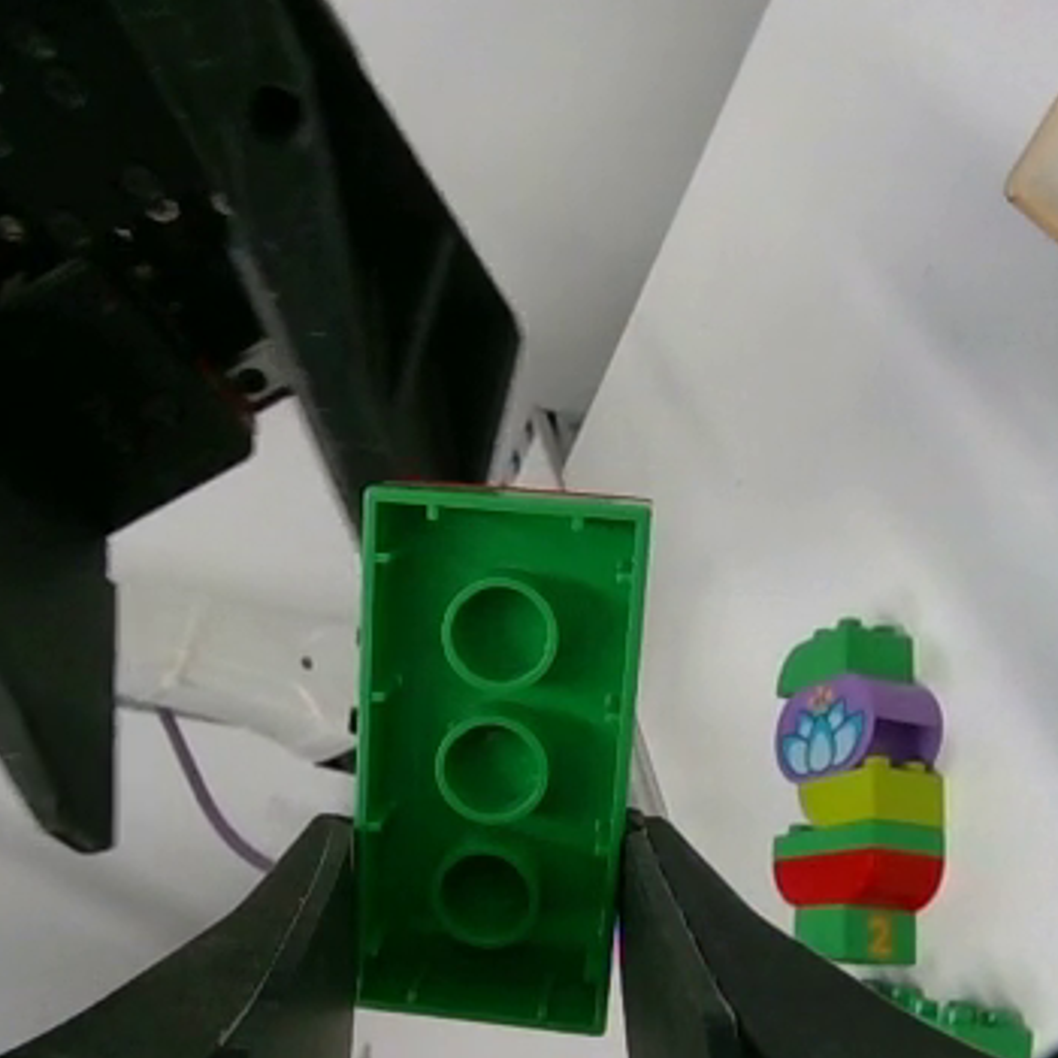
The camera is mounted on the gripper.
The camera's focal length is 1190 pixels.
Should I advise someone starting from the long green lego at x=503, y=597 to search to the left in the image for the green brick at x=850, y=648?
No
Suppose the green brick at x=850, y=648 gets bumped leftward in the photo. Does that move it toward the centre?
Yes
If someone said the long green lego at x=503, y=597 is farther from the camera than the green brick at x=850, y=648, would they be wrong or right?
Wrong
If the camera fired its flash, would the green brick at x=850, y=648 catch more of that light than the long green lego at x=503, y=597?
No
